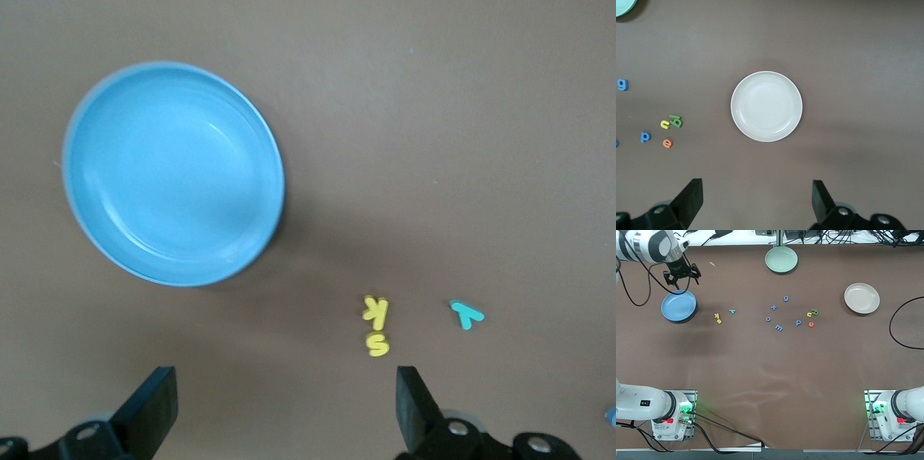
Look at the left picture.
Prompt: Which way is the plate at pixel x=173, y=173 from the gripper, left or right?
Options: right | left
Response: left

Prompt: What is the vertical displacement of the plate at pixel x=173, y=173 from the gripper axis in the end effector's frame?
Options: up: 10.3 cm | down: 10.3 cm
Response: up: 10.3 cm

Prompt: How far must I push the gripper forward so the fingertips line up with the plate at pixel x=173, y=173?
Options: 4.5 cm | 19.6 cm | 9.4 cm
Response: 19.6 cm

